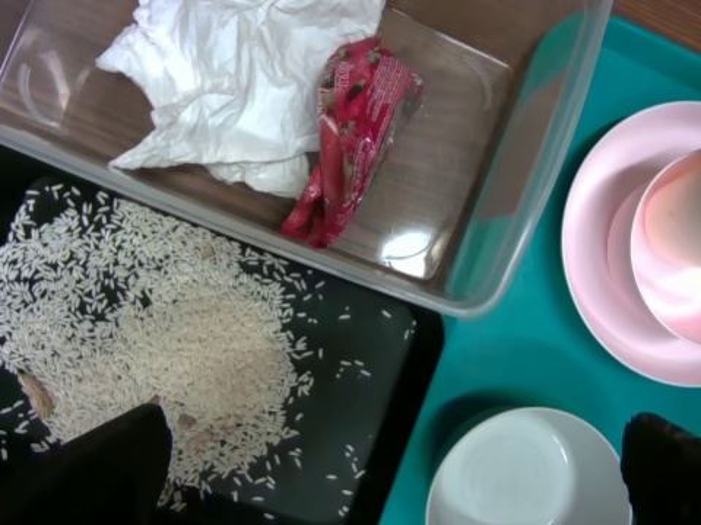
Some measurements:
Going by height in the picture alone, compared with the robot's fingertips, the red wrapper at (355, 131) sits higher.
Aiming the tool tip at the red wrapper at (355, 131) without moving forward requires 22 mm to the left and 25 mm up.
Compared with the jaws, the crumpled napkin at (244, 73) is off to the left.
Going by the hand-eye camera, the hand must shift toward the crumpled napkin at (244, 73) up.
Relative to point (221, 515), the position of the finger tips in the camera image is higher.
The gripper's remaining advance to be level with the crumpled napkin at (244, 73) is 209 mm.
